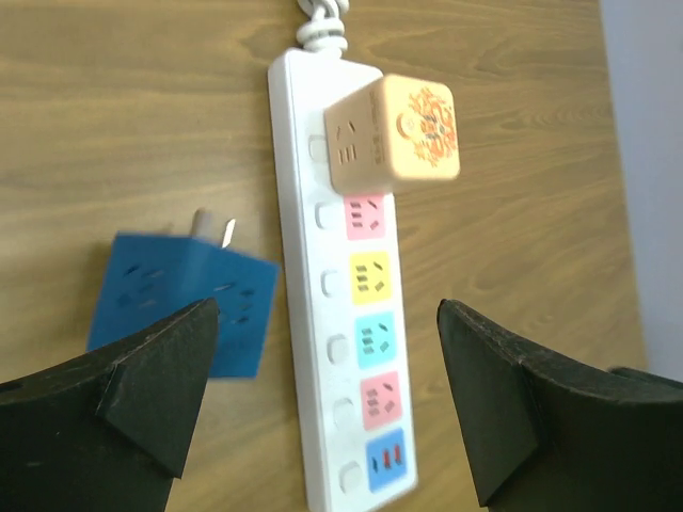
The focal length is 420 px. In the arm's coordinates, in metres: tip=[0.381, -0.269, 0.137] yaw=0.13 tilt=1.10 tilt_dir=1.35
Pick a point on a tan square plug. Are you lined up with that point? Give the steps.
Tan square plug: pixel (392, 136)
Going straight down, the gripper lands at: (267, 306)
Error right in the image ≈ 0.057 m
Error up in the image ≈ 0.087 m
Image right, in the arm's axes = (cos(yaw), sin(yaw)) = (cos(0.13), sin(0.13)) = (0.992, 0.130)
Image up, in the arm's axes = (-sin(yaw), cos(yaw)) = (-0.130, 0.992)
Move = error right × image right + error up × image up = 0.057 × (0.992, 0.130) + 0.087 × (-0.130, 0.992) = (0.045, 0.094) m
New position = tip + move = (0.381, -0.269) + (0.045, 0.094) = (0.426, -0.175) m
Length of the move = √(0.045² + 0.094²) = 0.104 m
Lined up (within 0.02 m)? 0.104 ≥ 0.02, so no
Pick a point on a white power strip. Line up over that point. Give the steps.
White power strip: pixel (343, 271)
Going straight down, the gripper lands at: (267, 306)
Error right in the image ≈ 0.069 m
Error up in the image ≈ 0.022 m
Image right, in the arm's axes = (cos(yaw), sin(yaw)) = (cos(0.13), sin(0.13)) = (0.992, 0.130)
Image up, in the arm's axes = (-sin(yaw), cos(yaw)) = (-0.130, 0.992)
Move = error right × image right + error up × image up = 0.069 × (0.992, 0.130) + 0.022 × (-0.130, 0.992) = (0.066, 0.031) m
New position = tip + move = (0.381, -0.269) + (0.066, 0.031) = (0.447, -0.238) m
Length of the move = √(0.066² + 0.031²) = 0.073 m
Lined up already (within 0.02 m)? 0.073 ≥ 0.02, so no
